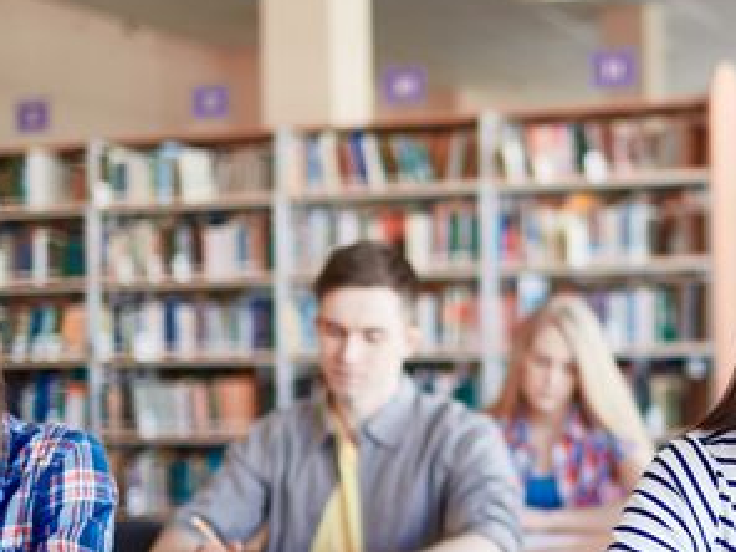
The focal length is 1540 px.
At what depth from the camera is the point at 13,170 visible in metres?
7.95

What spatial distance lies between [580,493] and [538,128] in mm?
2620

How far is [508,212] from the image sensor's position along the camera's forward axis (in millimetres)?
6808

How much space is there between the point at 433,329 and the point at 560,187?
859mm

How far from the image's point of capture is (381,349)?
3.27 metres

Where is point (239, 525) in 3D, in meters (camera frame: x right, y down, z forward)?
(-0.27, 0.54, 3.35)

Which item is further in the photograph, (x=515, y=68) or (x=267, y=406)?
(x=515, y=68)

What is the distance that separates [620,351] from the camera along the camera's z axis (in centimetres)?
664

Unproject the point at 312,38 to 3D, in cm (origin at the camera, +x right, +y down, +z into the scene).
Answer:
(-25, -111, 730)

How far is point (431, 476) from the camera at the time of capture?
3.29m

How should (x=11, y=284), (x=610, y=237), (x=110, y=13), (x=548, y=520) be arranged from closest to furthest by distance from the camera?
(x=548, y=520) → (x=610, y=237) → (x=11, y=284) → (x=110, y=13)

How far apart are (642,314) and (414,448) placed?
3.47 meters

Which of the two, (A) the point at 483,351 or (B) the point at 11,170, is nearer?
(A) the point at 483,351

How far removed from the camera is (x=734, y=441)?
67.9 inches

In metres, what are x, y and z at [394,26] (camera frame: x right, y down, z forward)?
(0.21, -1.95, 12.15)

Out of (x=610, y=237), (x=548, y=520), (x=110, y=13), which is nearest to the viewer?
(x=548, y=520)

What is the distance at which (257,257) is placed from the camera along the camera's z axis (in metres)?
7.23

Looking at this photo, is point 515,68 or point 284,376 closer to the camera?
point 284,376

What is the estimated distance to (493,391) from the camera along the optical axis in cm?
671

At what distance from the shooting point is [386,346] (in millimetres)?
3272

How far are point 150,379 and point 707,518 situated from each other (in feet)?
20.1

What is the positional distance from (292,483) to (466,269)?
11.5 ft

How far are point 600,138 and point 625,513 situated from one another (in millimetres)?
5129
